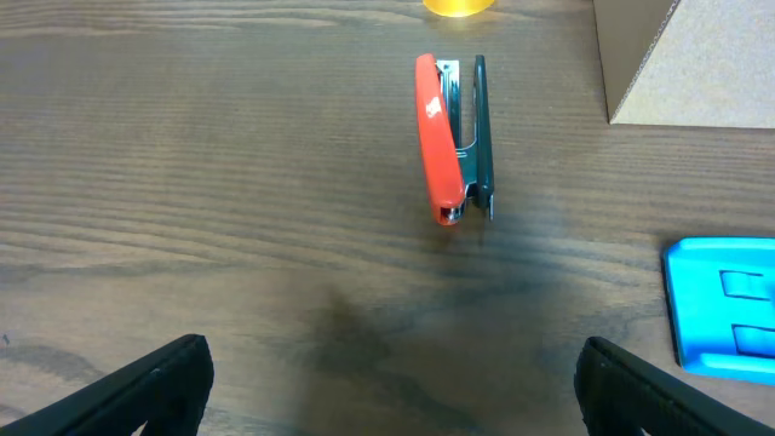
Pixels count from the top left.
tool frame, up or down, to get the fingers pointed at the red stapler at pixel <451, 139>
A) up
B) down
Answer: A
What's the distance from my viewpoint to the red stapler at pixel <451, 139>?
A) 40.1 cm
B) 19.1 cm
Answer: B
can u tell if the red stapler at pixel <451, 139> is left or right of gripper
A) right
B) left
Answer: A
